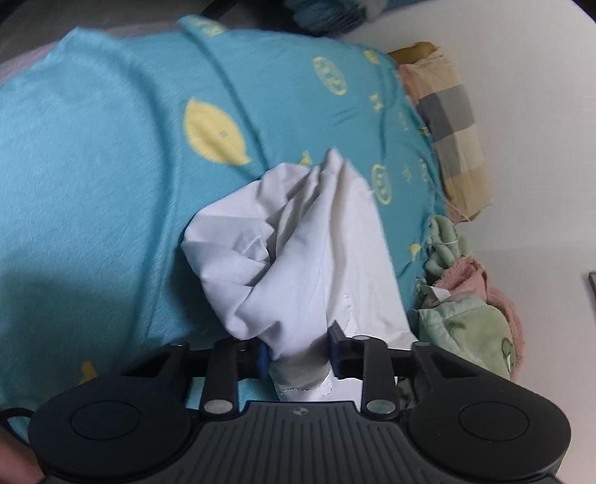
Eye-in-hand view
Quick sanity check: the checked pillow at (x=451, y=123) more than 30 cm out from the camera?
Yes.

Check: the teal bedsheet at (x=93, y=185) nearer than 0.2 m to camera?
Yes.

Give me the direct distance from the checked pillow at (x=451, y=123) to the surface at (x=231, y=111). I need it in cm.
As the crow flies, the checked pillow at (x=451, y=123) to the surface at (x=231, y=111) is 95.3 cm.

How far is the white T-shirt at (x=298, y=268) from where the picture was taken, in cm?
From the lens, the white T-shirt at (x=298, y=268) is about 13.5 cm away.

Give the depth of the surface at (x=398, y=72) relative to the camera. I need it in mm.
The camera is separated from the surface at (x=398, y=72) by 731 mm.

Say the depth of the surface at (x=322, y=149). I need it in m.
Along the camera's viewing axis, the surface at (x=322, y=149) is 0.305 m out.

